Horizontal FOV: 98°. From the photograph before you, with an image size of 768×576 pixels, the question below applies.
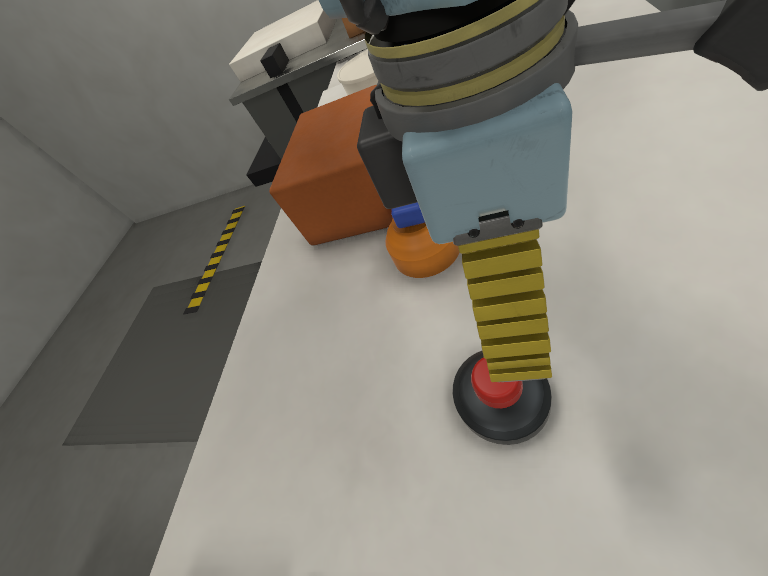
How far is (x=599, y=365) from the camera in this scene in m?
0.352

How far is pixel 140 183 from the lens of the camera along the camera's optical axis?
2.994 meters

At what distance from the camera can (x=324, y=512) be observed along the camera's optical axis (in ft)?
1.203

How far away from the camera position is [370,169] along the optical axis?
0.141 metres

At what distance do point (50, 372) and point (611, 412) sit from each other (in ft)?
10.855

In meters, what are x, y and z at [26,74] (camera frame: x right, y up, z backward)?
(-2.449, 1.463, -2.300)

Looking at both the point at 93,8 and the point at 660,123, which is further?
the point at 93,8

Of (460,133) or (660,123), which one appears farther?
(660,123)

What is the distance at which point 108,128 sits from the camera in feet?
8.485

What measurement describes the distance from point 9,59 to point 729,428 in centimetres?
376.8

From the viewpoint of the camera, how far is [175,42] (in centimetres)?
209.6

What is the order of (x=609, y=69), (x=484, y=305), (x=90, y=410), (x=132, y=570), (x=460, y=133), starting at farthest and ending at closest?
(x=90, y=410) → (x=132, y=570) → (x=609, y=69) → (x=484, y=305) → (x=460, y=133)

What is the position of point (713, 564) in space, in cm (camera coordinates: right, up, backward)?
(24.4, -20.5, -24.9)

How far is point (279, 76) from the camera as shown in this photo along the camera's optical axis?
4.480ft

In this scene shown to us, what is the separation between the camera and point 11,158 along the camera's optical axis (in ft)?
8.581

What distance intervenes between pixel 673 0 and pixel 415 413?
2.037 metres

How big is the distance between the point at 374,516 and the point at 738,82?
78.6 cm

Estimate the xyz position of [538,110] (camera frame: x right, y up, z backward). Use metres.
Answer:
(0.045, 0.051, -0.097)

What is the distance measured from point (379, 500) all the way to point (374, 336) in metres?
0.199

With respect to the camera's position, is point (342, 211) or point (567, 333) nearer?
point (567, 333)

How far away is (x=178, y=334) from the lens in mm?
2069

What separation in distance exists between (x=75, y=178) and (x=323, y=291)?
374.1 cm

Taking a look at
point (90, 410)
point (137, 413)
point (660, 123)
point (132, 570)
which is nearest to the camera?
point (660, 123)
